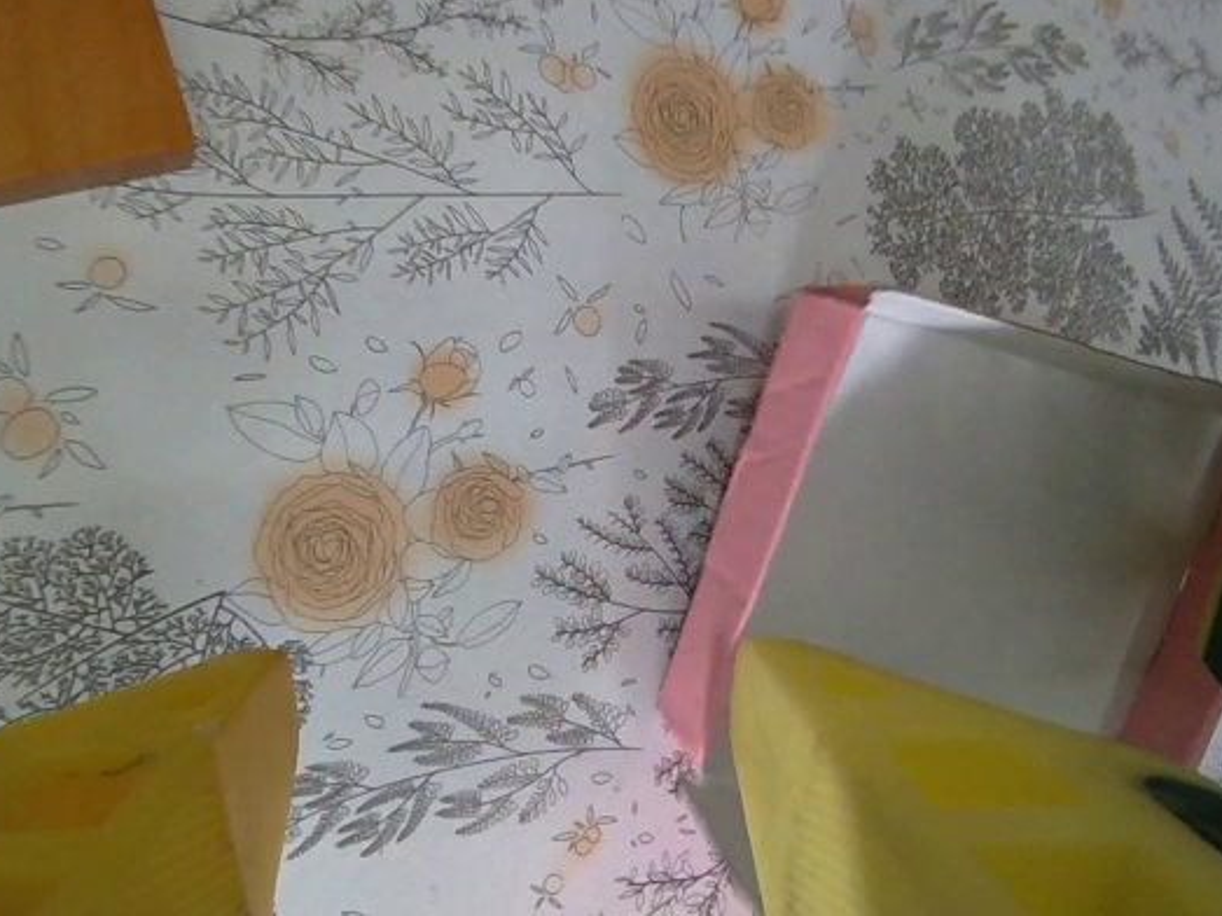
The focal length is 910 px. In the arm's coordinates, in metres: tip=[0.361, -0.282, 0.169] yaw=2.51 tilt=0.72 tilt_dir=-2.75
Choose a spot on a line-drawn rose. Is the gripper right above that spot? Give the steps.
Line-drawn rose: pixel (332, 536)
Spot straight below the gripper: (267, 576)
Error right in the image ≈ 0.017 m
Error up in the image ≈ 0.010 m
Image right, in the arm's axes = (cos(yaw), sin(yaw)) = (cos(2.51), sin(2.51)) = (-0.807, 0.590)
Image up, in the arm's axes = (-sin(yaw), cos(yaw)) = (-0.590, -0.807)
Move = error right · image right + error up · image up = 0.017 · (-0.807, 0.590) + 0.010 · (-0.590, -0.807) = (-0.020, 0.002) m
New position = tip + move = (0.361, -0.282) + (-0.020, 0.002) = (0.341, -0.280) m
Distance to move = √((-0.020)² + 0.002²) = 0.02010 m
Lined up (within 0.02 m)? 0.02010 ≥ 0.02, so no
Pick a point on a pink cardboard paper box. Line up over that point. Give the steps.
Pink cardboard paper box: pixel (970, 501)
Spot straight below the gripper: (267, 576)
Error right in the image ≈ 0.216 m
Error up in the image ≈ 0.014 m
Image right, in the arm's axes = (cos(yaw), sin(yaw)) = (cos(2.51), sin(2.51)) = (-0.807, 0.590)
Image up, in the arm's axes = (-sin(yaw), cos(yaw)) = (-0.590, -0.807)
Move = error right · image right + error up · image up = 0.216 · (-0.807, 0.590) + 0.014 · (-0.590, -0.807) = (-0.183, 0.116) m
New position = tip + move = (0.361, -0.282) + (-0.183, 0.116) = (0.178, -0.166) m
Distance to move = √((-0.183)² + 0.116²) = 0.217 m
Lined up already (within 0.02 m)? 0.217 ≥ 0.02, so no
